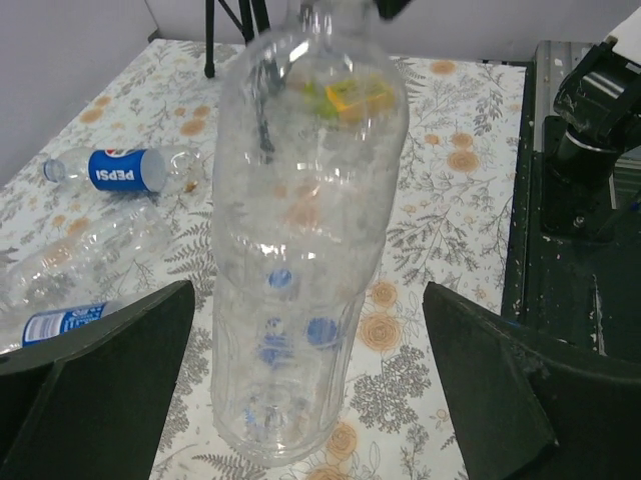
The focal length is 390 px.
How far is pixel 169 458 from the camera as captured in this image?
1.123 feet

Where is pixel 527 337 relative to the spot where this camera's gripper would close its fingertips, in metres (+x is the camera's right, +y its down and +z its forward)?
(0.052, 0.004, -0.058)

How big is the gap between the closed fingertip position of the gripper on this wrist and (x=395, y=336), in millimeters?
258

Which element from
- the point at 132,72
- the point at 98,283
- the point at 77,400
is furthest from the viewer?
the point at 132,72

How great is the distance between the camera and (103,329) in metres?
0.096

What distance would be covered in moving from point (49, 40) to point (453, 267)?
711 mm

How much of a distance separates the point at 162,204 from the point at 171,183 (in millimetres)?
34

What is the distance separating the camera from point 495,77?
60.1 cm

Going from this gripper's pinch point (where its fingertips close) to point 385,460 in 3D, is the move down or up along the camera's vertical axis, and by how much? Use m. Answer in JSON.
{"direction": "down", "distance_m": 0.162}

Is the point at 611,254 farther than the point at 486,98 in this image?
No

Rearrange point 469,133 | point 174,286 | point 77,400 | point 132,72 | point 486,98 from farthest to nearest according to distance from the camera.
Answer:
point 132,72, point 486,98, point 469,133, point 174,286, point 77,400

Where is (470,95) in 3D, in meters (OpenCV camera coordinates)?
(0.235, -0.221, 0.582)

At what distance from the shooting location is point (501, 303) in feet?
1.283

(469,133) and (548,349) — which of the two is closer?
(548,349)

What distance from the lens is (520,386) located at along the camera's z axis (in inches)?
3.15

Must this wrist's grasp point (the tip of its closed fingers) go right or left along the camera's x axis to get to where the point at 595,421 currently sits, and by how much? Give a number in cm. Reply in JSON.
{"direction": "right", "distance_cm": 4.4}

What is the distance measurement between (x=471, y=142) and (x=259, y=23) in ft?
1.090

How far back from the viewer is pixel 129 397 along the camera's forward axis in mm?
99

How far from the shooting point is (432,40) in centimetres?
68.1

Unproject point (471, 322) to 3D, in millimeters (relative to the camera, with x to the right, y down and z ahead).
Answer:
(42, 21, 104)

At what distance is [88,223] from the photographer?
0.522m

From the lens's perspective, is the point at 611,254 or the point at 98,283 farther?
the point at 98,283

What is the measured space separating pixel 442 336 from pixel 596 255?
14.99 inches

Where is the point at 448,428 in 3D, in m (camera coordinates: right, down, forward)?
(0.115, 0.157, 0.331)

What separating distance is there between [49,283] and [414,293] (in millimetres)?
428

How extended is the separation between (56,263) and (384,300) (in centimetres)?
40.3

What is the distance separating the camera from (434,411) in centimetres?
34.0
